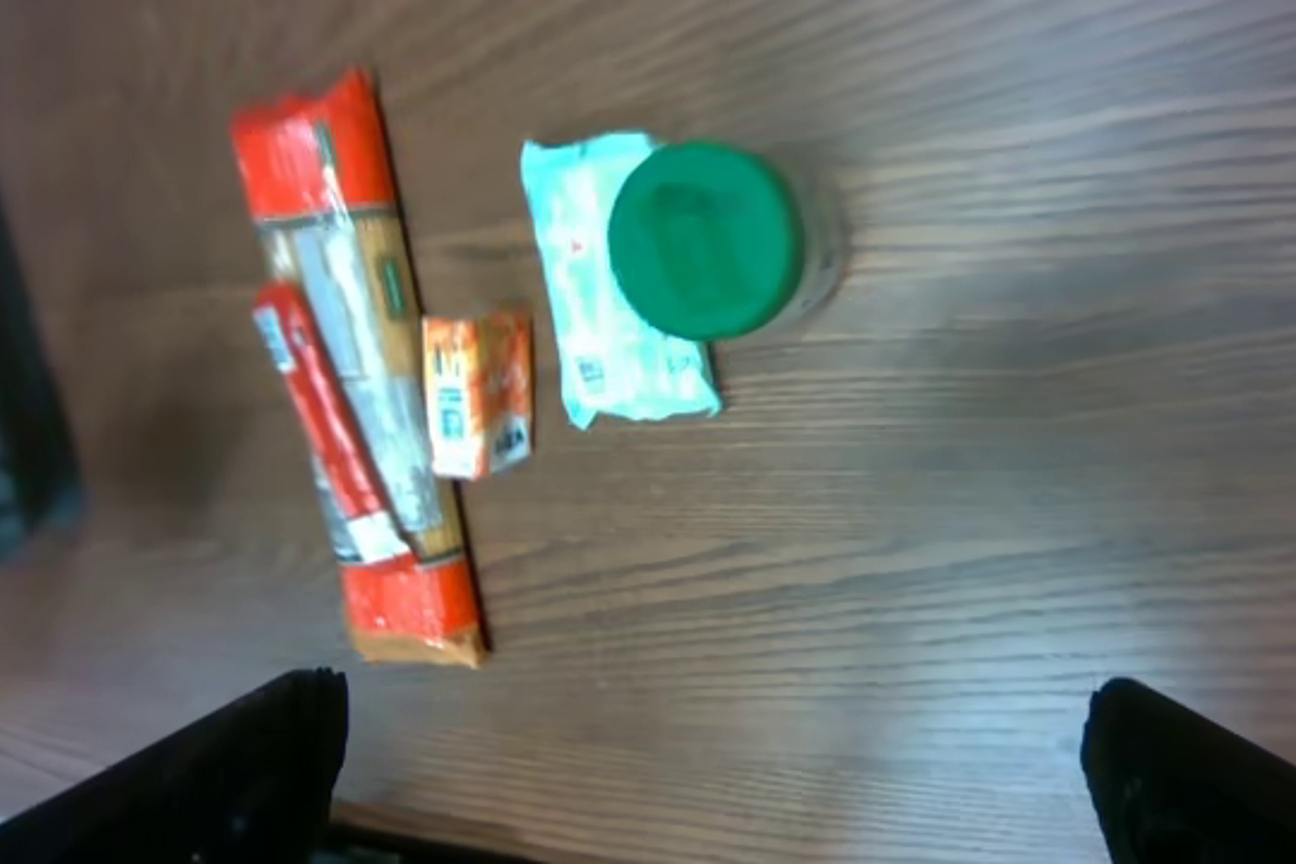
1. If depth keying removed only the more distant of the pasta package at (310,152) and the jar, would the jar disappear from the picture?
no
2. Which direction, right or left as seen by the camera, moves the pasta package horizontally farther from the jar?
left
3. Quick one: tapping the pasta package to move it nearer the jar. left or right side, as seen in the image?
left
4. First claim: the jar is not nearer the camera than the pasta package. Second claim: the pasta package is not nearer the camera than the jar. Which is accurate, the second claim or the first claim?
the second claim
